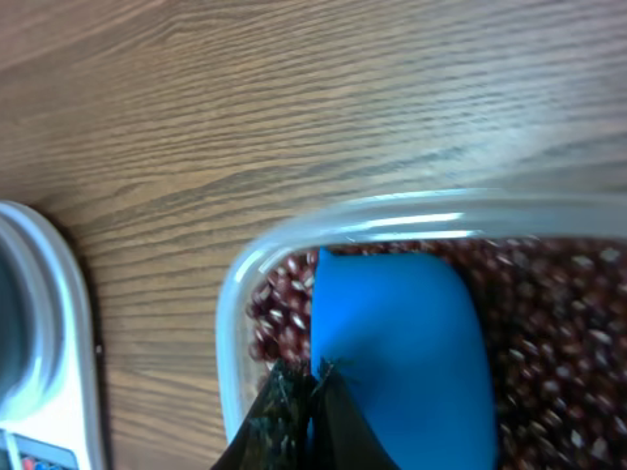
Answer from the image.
### the camera and point (301, 291) more than 7 cm apart?
[A] Yes
[B] No
A

### Point (293, 325) from point (213, 404), distance?
[A] 11.6 cm
[B] 6.0 cm
[C] 43.2 cm
[D] 22.4 cm
A

### checking depth order, point (508, 88) or point (203, 98) nearer the camera?
[A] point (203, 98)
[B] point (508, 88)
B

### Depth ordering question: point (213, 404) in front of point (285, 283) relative to the camera?
[A] No
[B] Yes
A

### Say how far point (116, 300) is from point (508, 88).
[A] 13.0 cm
[B] 25.3 cm
[C] 49.4 cm
B

### At what distance from the camera does point (116, 300) appear?
[A] 27.4 cm
[B] 50.0 cm
A

